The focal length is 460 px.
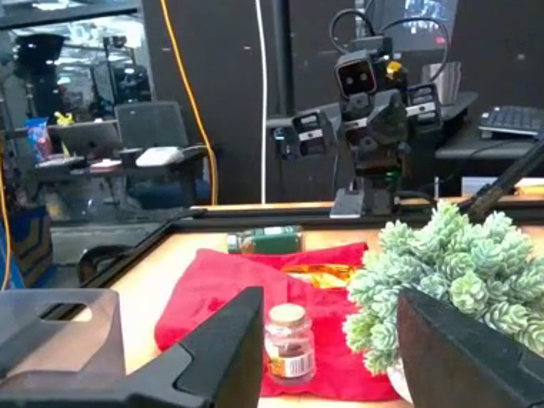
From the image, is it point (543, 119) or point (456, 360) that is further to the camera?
point (543, 119)

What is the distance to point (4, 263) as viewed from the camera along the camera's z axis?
2812 millimetres

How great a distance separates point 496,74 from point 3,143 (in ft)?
8.73

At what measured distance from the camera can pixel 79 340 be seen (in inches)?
16.85

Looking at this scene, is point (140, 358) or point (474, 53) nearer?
point (140, 358)

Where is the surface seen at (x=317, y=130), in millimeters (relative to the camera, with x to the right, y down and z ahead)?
(59, -95, 607)

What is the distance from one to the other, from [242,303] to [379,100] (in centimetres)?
50.9

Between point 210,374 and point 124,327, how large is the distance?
49.0 centimetres

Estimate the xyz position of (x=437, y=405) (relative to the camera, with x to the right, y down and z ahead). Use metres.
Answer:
(0.030, 0.037, 0.081)

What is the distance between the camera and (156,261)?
27.64 inches

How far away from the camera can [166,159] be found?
7.344 feet

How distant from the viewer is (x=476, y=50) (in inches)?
102.29

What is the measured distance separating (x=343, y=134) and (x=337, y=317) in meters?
0.25

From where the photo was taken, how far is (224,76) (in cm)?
285.8

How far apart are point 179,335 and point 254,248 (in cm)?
28.6

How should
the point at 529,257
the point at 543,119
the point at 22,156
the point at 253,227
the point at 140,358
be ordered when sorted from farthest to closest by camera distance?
the point at 22,156 → the point at 543,119 → the point at 253,227 → the point at 140,358 → the point at 529,257

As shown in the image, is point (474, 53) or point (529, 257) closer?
point (529, 257)

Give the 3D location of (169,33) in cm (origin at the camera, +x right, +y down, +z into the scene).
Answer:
(-61.2, -101.4, 282.0)

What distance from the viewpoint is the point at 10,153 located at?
243.8 cm

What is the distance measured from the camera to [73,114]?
2898 mm

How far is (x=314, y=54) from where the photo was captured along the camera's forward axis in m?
2.22

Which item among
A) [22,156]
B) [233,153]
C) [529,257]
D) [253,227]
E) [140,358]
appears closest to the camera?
[529,257]

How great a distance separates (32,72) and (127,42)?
803mm
